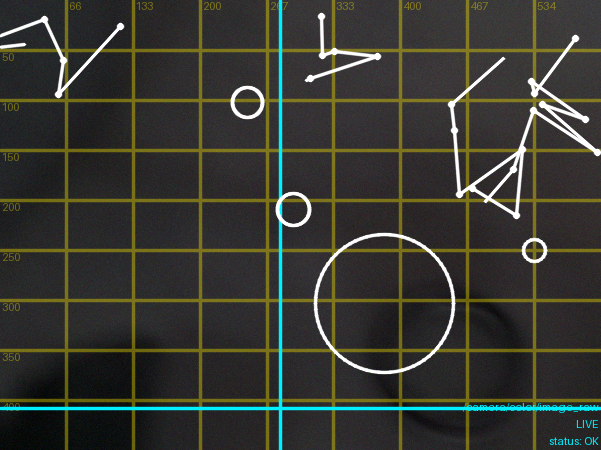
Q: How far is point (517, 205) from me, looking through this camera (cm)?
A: 12.0 cm
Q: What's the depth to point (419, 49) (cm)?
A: 13.4 cm
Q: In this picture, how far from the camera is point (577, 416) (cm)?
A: 10.5 cm
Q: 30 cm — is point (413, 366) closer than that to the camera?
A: Yes
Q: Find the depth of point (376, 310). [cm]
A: 11.5 cm
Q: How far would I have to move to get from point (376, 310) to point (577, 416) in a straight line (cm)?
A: 3.1 cm
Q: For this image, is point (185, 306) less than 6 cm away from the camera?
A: No
